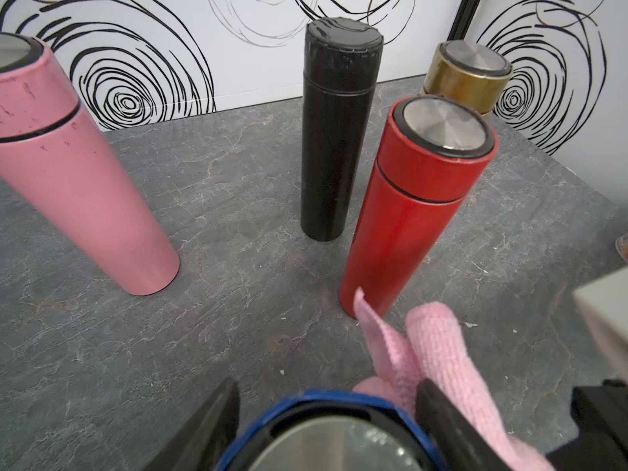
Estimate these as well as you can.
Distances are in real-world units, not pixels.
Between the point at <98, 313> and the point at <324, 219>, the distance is 27 centimetres.
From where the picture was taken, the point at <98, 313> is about 30 centimetres away.
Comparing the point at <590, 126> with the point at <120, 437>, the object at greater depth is the point at <590, 126>.
